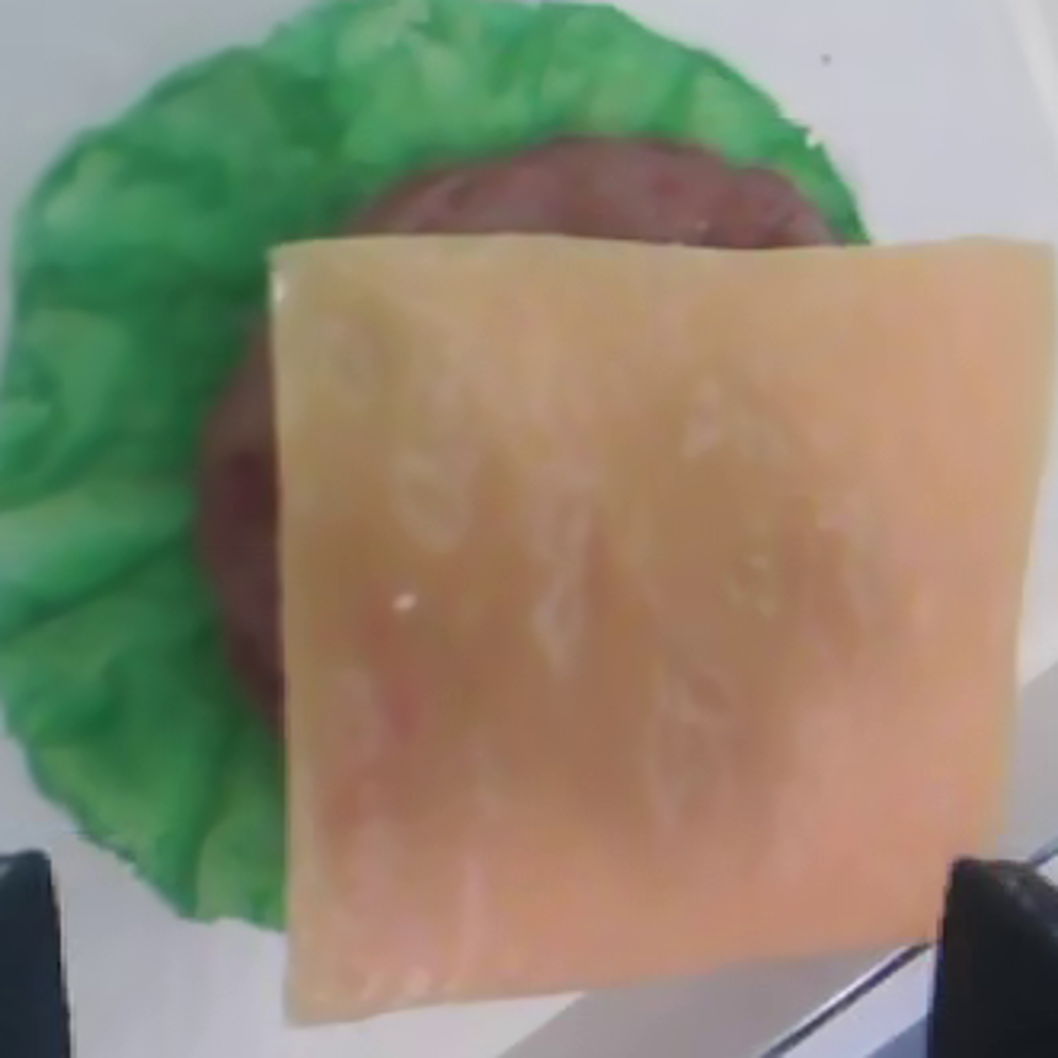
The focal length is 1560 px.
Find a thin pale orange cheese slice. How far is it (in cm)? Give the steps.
Position in the image: (660, 525)
Edges: (286, 631), (1018, 614)
Size in pixels = √((1018 - 286)² + (631 - 614)²) = 732 px
Real size ≈ 7.8 cm
Distance from the camera = focal length × real size / size in pixels = 1560 × 7.8 / 732 = 16.6 cm
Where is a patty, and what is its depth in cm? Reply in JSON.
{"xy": [602, 190], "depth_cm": 16.2}
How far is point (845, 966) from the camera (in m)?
0.24
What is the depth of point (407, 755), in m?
0.16
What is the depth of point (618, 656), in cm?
15.6
